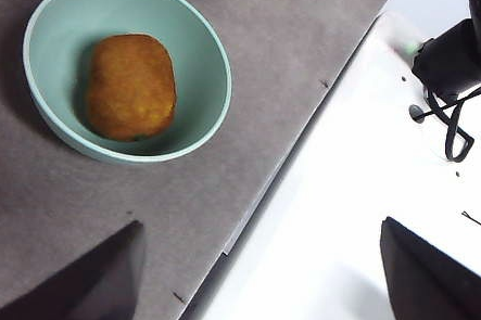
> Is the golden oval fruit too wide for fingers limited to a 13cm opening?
No
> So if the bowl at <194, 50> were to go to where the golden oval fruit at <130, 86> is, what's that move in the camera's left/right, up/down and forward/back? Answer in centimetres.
Left: 3.2cm / down: 2.6cm / back: 3.8cm
